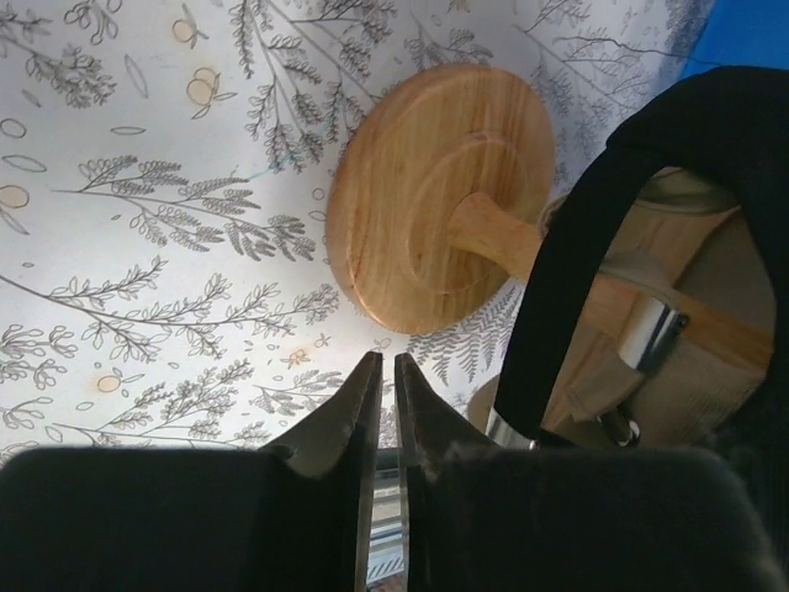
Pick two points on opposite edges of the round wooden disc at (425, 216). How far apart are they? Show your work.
Real size ≈ 14.3 cm
Endpoints: (374, 317), (500, 69)
Apparent size = √((500 − 374)² + (317 − 69)²) = 278 px
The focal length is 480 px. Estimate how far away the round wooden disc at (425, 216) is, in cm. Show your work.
Depth = focal length × real size / apparent size = 480 × 14.3 / 278 = 24.7 cm
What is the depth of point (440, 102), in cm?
22.0
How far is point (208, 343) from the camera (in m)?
0.23
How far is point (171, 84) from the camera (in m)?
0.17
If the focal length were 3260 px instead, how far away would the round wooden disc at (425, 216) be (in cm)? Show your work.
Depth = focal length × real size / apparent size = 3260 × 14.3 / 278 = 167.7 cm
